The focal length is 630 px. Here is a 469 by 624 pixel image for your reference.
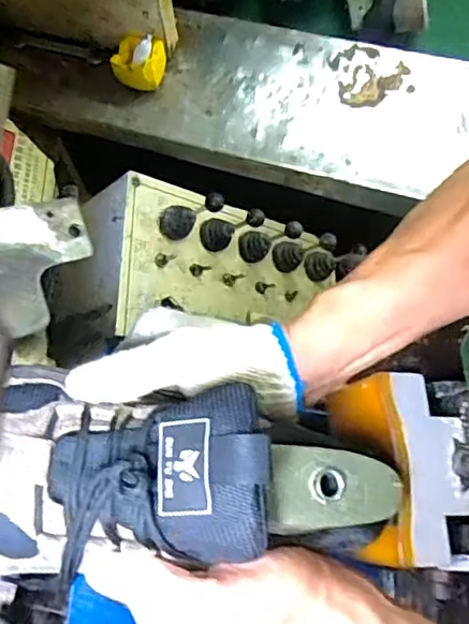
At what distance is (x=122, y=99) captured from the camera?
2.811ft

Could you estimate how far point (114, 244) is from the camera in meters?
0.69

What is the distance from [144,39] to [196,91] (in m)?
0.10

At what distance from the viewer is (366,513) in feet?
1.11

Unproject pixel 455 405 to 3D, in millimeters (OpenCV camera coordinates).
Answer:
(132, 54, 395)

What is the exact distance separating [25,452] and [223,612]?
0.12 m

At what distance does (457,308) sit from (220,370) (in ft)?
0.49

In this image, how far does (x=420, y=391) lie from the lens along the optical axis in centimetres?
38.5

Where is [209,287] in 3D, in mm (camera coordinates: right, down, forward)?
(-30, -31, 740)

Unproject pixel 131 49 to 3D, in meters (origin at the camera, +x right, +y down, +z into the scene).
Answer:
(-0.142, -0.362, 0.818)

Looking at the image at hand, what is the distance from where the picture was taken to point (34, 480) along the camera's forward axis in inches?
12.43

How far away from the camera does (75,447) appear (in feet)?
1.07

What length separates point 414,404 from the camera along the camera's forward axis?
38.1 centimetres

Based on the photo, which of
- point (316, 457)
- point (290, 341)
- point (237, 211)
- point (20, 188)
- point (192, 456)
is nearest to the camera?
point (192, 456)

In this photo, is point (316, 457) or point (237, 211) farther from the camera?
point (237, 211)

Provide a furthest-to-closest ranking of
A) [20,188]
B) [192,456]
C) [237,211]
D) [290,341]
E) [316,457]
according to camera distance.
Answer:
[20,188], [237,211], [290,341], [316,457], [192,456]

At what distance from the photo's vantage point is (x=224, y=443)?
29.4 centimetres

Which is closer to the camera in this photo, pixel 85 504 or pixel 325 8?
pixel 85 504

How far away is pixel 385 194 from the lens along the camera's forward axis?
2.692ft

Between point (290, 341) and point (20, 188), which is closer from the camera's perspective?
point (290, 341)

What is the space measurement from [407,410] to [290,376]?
7.1 cm

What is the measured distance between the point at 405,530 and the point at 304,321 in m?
0.12

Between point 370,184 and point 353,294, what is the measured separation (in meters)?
0.49
